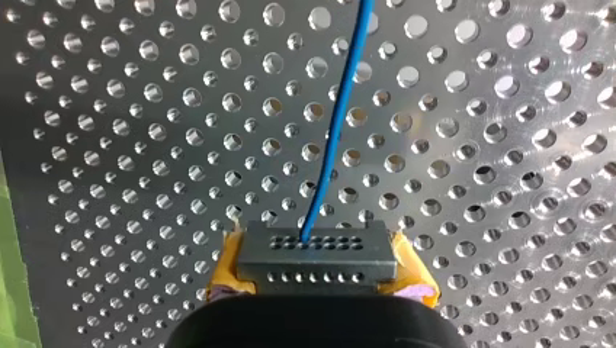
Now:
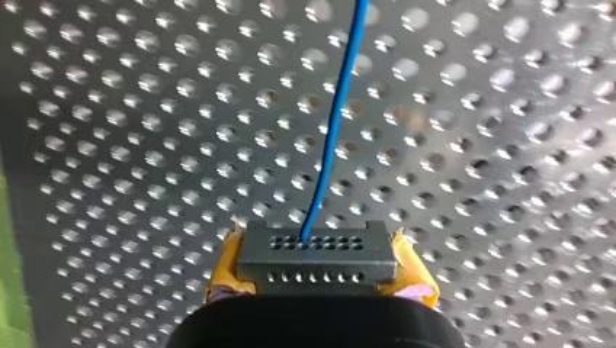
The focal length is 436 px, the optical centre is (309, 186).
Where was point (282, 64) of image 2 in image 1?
[286, 73]
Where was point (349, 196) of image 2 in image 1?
[354, 203]
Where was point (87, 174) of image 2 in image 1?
[95, 184]
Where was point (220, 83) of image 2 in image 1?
[224, 92]
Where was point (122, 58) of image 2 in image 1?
[126, 68]
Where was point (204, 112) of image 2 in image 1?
[209, 121]
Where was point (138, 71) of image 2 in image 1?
[142, 81]
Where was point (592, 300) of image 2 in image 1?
[599, 306]
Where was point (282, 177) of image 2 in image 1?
[287, 185]
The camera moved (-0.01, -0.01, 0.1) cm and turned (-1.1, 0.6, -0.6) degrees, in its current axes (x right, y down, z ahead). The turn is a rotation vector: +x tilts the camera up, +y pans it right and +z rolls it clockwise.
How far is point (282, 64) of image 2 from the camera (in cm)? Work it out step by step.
Match in image 1: (286, 73)
Lens distortion: small
Corrected for the turn = (286, 73) rotated by (1.1, -0.6, 0.6) degrees = (283, 64)
Parallax in x = 283 - 282 = 1 px, too small to triangulate
Depth by eye ≈ 19.7 cm
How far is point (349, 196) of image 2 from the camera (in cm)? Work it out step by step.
Match in image 1: (354, 203)
Lens distortion: small
Corrected for the turn = (354, 203) rotated by (1.1, -0.6, 0.6) degrees = (349, 195)
Parallax in y = 195 - 196 = -1 px, too small to triangulate
Depth by eye ≈ 21.8 cm
